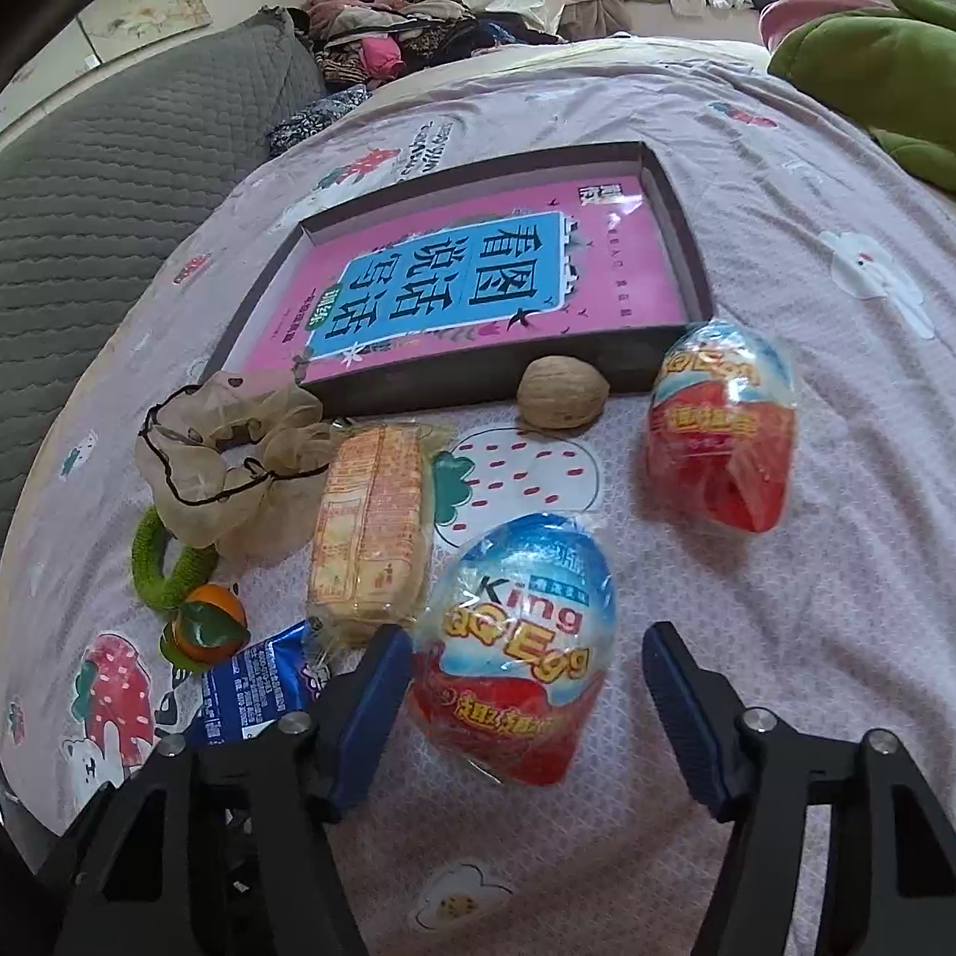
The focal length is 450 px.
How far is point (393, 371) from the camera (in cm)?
18.3
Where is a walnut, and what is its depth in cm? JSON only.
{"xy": [562, 388], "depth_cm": 16.3}
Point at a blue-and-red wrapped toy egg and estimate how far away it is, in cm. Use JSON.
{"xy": [519, 632], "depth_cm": 9.9}
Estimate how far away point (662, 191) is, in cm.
21.9
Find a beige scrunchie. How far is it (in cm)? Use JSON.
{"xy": [232, 456], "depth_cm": 17.8}
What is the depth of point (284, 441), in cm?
18.0
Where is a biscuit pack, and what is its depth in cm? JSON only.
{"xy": [371, 529], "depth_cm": 14.1}
